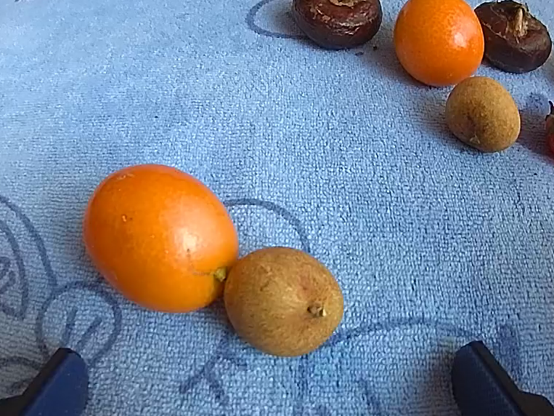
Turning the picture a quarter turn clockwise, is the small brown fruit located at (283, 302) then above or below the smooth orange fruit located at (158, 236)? below
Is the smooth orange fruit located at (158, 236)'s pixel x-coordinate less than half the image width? yes
